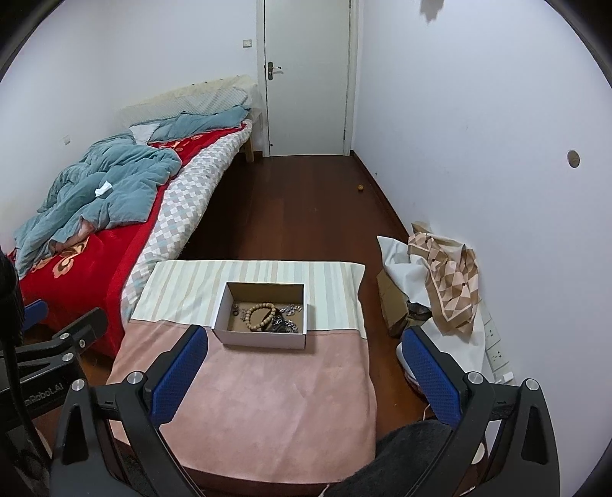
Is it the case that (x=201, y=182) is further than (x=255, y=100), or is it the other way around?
(x=255, y=100)

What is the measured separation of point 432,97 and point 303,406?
4.165 ft

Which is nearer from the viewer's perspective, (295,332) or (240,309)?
(295,332)

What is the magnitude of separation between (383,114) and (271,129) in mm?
1197

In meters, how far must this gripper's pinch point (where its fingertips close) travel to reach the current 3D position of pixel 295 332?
0.372

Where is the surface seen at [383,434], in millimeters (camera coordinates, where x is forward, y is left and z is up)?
(645, -286, -632)

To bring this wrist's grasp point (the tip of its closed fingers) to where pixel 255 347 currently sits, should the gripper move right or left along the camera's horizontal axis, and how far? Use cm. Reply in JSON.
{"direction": "left", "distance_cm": 10.2}

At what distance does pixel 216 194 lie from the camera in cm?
175.8

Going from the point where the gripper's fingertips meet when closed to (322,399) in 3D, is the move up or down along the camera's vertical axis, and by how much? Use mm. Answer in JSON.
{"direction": "down", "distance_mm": 226}

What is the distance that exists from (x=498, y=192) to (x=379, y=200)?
1187mm

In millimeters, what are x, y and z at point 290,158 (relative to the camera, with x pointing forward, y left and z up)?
(2291, 140, 1048)

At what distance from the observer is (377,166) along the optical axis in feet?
5.533

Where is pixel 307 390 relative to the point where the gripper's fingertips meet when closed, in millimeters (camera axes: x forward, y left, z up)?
(269, -5, -212)

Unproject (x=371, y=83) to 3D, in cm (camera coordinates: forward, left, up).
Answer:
(147.0, -54.3, 142.8)

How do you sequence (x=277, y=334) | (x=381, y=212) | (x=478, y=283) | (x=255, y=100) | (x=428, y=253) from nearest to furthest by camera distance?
(x=277, y=334) → (x=478, y=283) → (x=428, y=253) → (x=381, y=212) → (x=255, y=100)

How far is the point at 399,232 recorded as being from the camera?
1.417 metres

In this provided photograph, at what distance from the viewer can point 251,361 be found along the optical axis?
1.434ft

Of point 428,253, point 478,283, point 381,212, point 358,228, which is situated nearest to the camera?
point 478,283

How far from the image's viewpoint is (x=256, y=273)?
604mm

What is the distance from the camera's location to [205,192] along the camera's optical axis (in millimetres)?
955

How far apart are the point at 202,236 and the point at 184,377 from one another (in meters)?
1.451

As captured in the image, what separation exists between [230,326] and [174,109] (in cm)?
230.0

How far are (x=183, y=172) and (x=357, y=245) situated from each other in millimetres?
1041

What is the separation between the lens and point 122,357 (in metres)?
0.401

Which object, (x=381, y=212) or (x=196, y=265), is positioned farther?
(x=381, y=212)

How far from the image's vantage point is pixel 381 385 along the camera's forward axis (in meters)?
0.787

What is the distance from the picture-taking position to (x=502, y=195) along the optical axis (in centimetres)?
54.1
